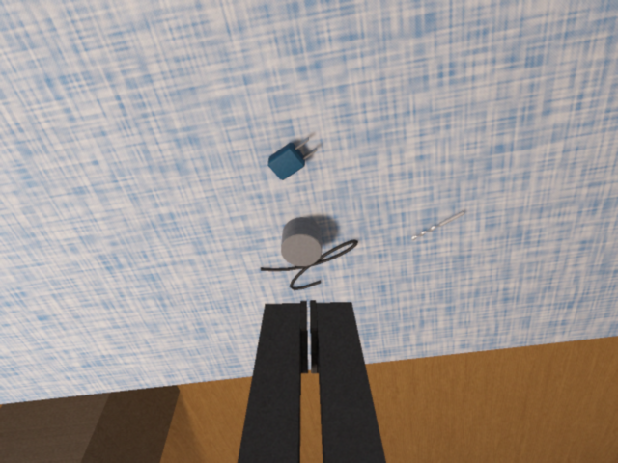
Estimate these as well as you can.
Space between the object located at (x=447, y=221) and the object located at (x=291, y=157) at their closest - 0.15m
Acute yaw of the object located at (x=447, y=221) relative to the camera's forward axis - 54 degrees
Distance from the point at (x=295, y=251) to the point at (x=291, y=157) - 0.10m
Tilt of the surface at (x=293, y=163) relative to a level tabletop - 1 degree
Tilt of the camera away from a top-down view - 36 degrees
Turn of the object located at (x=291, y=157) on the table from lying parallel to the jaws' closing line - 36 degrees
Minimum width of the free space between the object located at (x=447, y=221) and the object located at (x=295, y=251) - 0.10m
